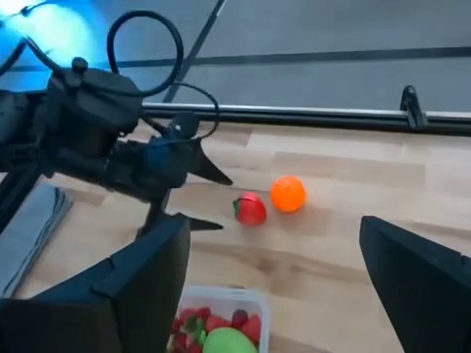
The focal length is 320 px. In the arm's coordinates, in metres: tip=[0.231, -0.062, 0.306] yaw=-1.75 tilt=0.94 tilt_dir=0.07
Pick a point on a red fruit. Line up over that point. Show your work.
Red fruit: pixel (240, 317)
Spot straight below the gripper: (351, 327)
Error right in the image ≈ -0.130 m
Error up in the image ≈ 0.014 m
Image right, in the arm's axes = (cos(yaw), sin(yaw)) = (cos(-1.75), sin(-1.75)) = (-0.178, -0.984)
Image up, in the arm's axes = (-sin(yaw), cos(yaw)) = (0.984, -0.178)
Move = error right × image right + error up × image up = -0.130 × (-0.178, -0.984) + 0.014 × (0.984, -0.178) = (0.037, 0.125) m
Goal = tip + move = (0.231, -0.062) + (0.037, 0.125) = (0.268, 0.063) m
Distance to move = √(0.037² + 0.125²) = 0.130 m
Lined up before moving (within 0.02 m)? 0.130 ≥ 0.02, so no
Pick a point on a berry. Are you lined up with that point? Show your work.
Berry: pixel (217, 323)
Spot straight below the gripper: (351, 327)
Error right in the image ≈ -0.156 m
Error up in the image ≈ 0.006 m
Image right, in the arm's axes = (cos(yaw), sin(yaw)) = (cos(-1.75), sin(-1.75)) = (-0.178, -0.984)
Image up, in the arm's axes = (-sin(yaw), cos(yaw)) = (0.984, -0.178)
Move = error right × image right + error up × image up = -0.156 × (-0.178, -0.984) + 0.006 × (0.984, -0.178) = (0.034, 0.152) m
Goal = tip + move = (0.231, -0.062) + (0.034, 0.152) = (0.265, 0.090) m
Distance to move = √(0.034² + 0.152²) = 0.156 m
Lined up (within 0.02 m)? 0.156 ≥ 0.02, so no
